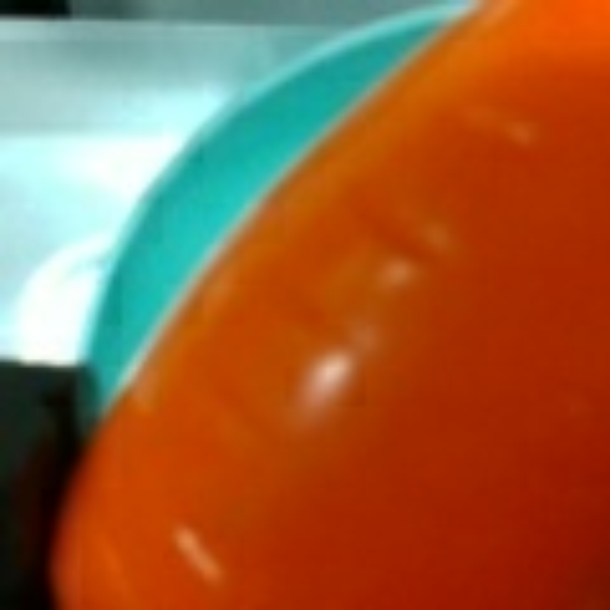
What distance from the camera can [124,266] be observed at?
0.12 metres

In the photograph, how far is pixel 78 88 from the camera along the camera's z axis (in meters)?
0.15

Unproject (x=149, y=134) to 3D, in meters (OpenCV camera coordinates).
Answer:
(-0.036, -0.039, 0.154)

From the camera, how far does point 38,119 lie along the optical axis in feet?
0.51

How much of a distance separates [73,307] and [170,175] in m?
0.06

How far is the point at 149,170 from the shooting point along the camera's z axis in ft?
0.51

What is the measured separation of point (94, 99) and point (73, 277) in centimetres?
3.7

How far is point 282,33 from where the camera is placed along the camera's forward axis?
0.479 ft

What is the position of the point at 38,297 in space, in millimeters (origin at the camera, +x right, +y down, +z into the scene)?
(-62, -7, 165)

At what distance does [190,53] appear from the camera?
0.15 m

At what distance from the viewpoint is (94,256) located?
0.530 ft

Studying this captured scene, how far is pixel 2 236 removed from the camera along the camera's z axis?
0.16 meters

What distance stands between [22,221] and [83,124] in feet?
0.08

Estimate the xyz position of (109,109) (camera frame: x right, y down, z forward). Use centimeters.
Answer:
(-4.4, -4.3, 15.3)

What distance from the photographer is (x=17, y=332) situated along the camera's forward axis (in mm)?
168

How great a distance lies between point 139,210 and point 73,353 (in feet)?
0.22
